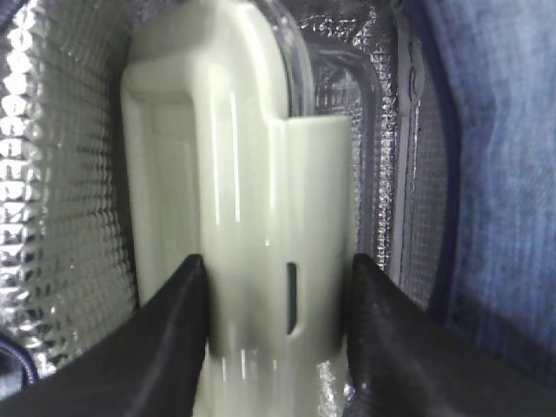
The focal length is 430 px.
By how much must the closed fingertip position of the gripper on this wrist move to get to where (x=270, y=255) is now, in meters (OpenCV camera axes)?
(-0.001, -0.011, -0.024)

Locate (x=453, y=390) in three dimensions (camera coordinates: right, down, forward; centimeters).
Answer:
(2.5, 2.8, 6.1)

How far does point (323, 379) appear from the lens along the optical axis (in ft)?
0.348

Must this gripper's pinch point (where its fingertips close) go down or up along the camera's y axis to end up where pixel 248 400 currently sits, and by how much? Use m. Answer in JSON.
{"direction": "down", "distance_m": 0.025}

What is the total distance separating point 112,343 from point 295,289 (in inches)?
1.58

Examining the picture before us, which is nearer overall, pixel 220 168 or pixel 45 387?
pixel 45 387

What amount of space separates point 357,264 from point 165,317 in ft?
0.159

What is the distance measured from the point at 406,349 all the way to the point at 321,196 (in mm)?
36

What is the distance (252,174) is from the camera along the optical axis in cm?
9.5

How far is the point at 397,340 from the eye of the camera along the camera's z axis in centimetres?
7.7

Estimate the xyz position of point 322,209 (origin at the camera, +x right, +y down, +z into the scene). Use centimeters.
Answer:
(1.0, 0.4, 9.6)

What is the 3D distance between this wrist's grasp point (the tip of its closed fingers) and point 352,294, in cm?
2.5

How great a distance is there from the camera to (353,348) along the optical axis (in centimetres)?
10.5

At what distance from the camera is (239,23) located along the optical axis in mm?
93

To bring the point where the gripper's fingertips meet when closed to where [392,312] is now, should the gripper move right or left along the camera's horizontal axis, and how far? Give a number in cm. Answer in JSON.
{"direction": "right", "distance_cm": 2.4}

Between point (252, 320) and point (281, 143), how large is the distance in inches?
1.68

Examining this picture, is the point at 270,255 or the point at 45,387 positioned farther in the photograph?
the point at 270,255

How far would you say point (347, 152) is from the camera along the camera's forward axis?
99 mm

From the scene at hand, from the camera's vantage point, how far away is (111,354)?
7.2cm

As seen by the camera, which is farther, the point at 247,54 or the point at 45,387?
the point at 247,54

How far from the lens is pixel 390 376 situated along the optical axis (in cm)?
7.7

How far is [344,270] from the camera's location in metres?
0.104

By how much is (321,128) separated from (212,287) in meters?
0.047

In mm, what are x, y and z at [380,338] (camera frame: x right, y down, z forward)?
(20, 28, 83)

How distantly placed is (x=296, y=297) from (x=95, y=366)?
0.045 m
